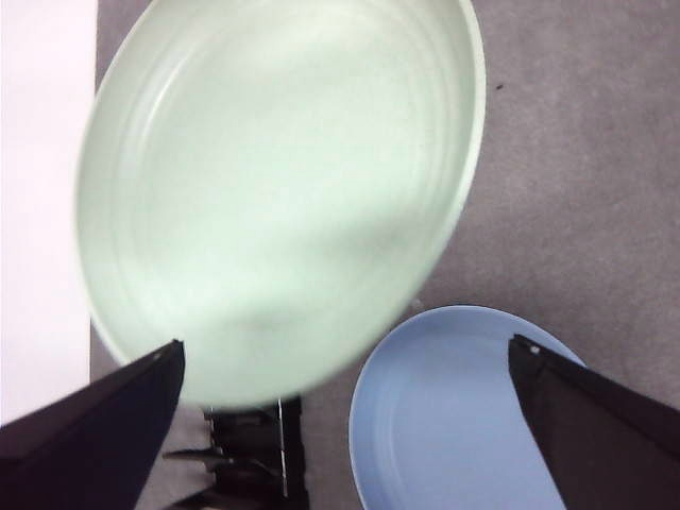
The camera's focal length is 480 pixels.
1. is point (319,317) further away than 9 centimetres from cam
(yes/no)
yes
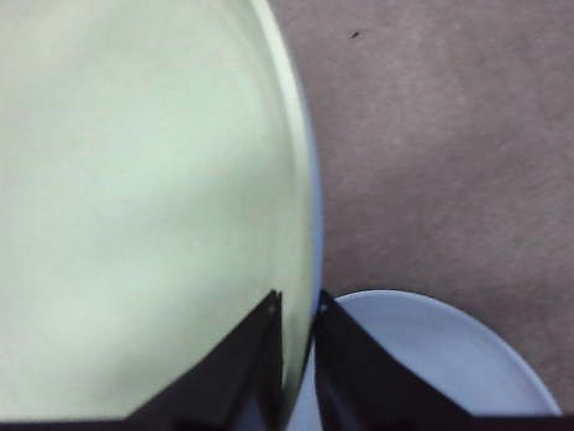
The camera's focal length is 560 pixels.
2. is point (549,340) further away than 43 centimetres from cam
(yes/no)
no
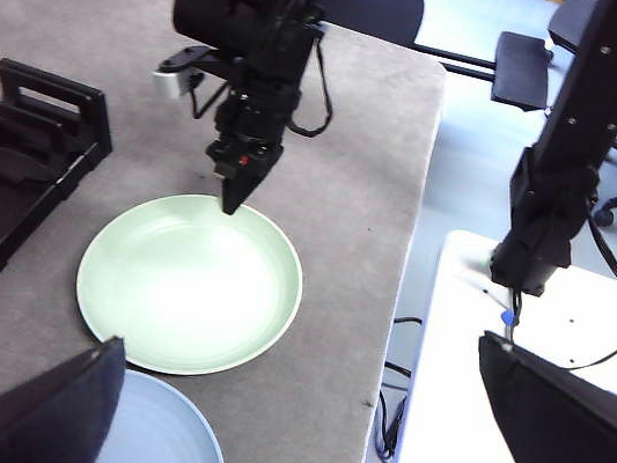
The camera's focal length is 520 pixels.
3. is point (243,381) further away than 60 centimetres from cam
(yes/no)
no
